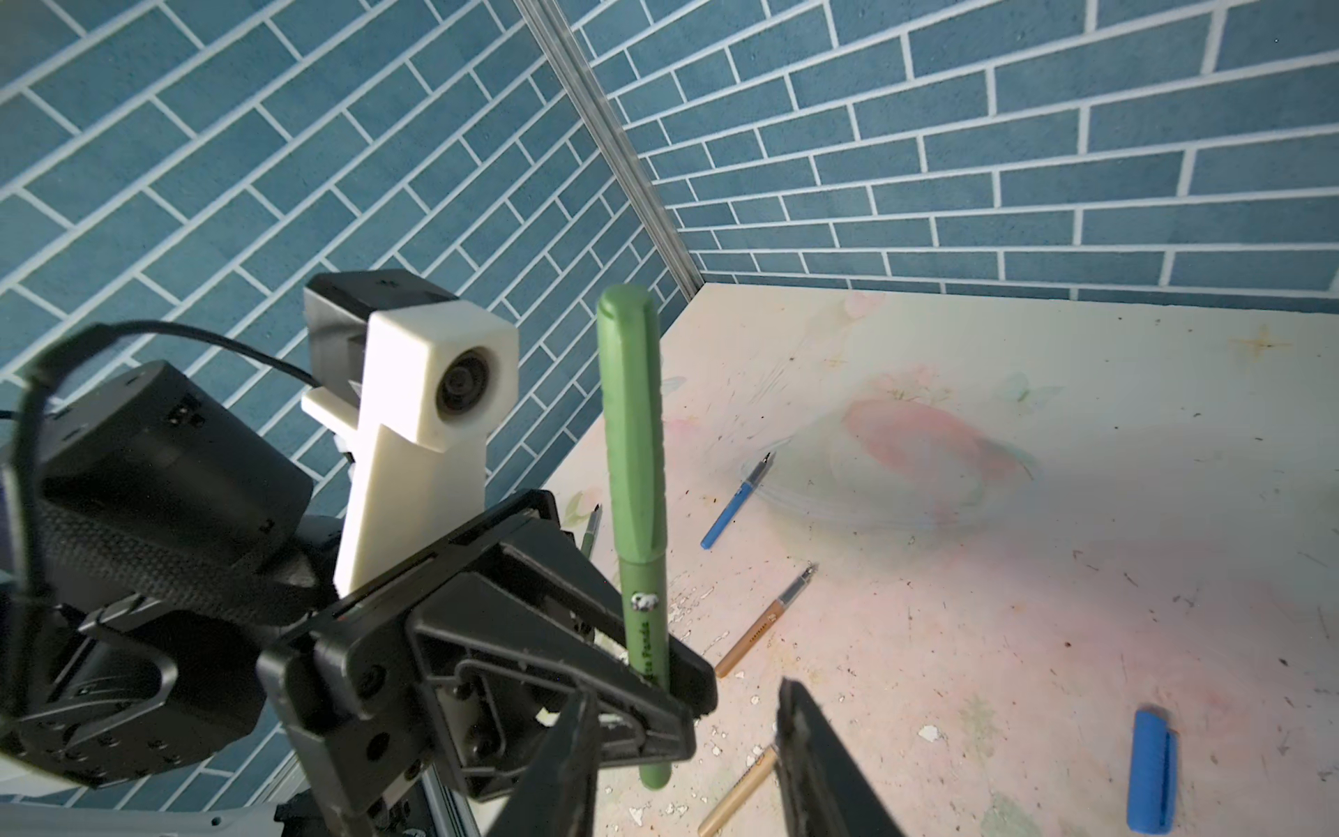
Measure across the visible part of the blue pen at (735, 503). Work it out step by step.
Actual size ~ 12.4 cm
Edge pixels: (703, 548), (771, 454)
Apparent size = sqrt((771 - 703)**2 + (548 - 454)**2) = 116 px
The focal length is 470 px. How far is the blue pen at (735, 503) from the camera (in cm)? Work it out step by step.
Distance = focal length * actual size / apparent size = 470 * 12.4 / 116 = 50.2 cm
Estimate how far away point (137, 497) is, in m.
0.124
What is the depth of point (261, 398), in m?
0.527
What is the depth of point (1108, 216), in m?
0.397
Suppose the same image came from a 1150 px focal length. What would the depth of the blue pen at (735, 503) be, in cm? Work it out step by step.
Distance = focal length * actual size / apparent size = 1150 * 12.4 / 116 = 122.9 cm
